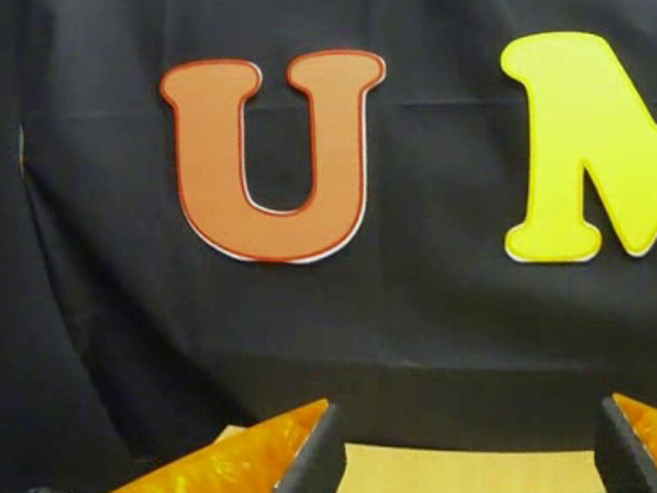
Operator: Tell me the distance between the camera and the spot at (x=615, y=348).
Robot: 539 mm from the camera.
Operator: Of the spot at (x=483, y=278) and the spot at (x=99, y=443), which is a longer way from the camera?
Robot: It's the spot at (x=99, y=443).
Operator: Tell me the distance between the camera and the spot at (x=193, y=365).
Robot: It's about 753 mm away.
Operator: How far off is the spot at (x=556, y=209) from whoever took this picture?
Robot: Depth: 513 mm.
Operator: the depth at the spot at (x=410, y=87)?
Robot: Roughly 544 mm.
